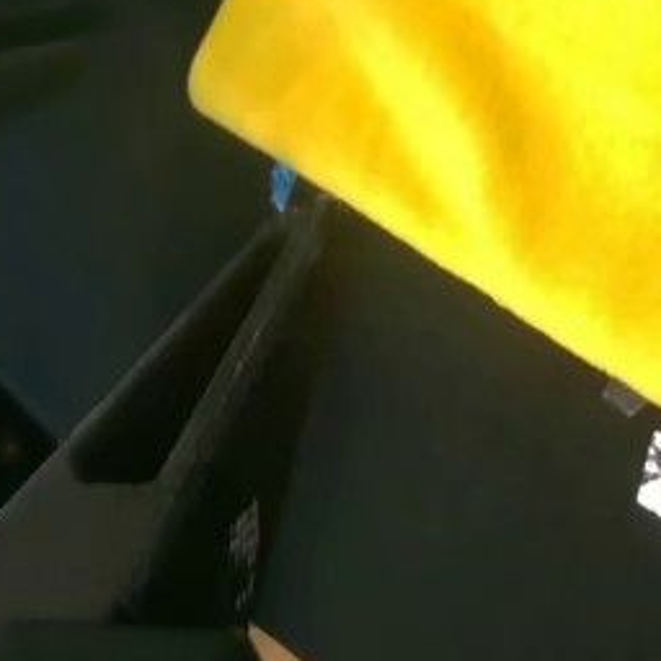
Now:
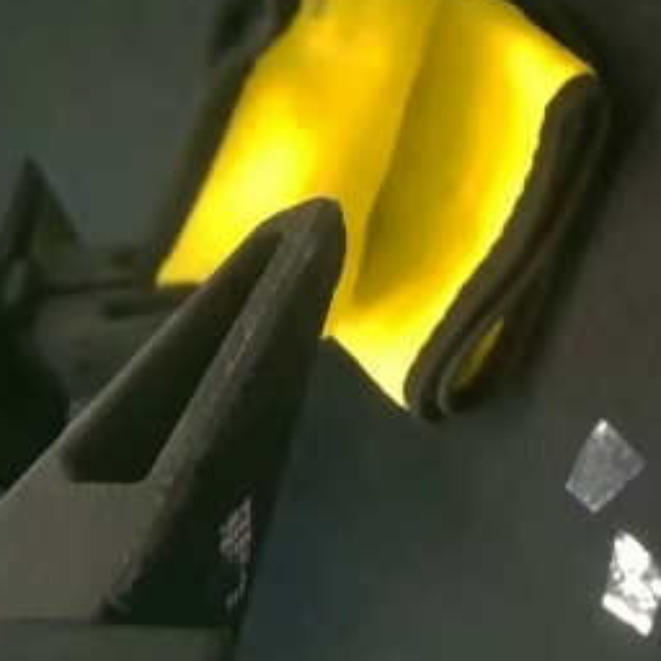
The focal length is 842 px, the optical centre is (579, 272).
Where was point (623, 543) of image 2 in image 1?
[658, 443]
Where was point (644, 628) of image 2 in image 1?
out of view
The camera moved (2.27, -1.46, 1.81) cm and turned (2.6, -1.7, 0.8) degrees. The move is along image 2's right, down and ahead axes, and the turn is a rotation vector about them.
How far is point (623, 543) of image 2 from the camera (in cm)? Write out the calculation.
Match in image 1: (658, 443)
Lens distortion: small
With the camera's turn undone = (658, 443) rotated by (-2.6, 1.7, -0.8) degrees = (687, 483)
Shift in x = 687 - 623 = 64 px
Pixels from centre = 687 - 579 = 108 px
Depth = (focal length * move right - pixels from centre * move ahead) / shift = (842 * 2.27 - 108 * 1.81) / 64 = (1911.34 - 195.48) / 64 = 1715.86 / 64 = 26.8 cm
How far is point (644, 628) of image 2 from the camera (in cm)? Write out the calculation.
Match in image 1: out of view, so can't triangulate
Estimated depth: about 26.0 cm
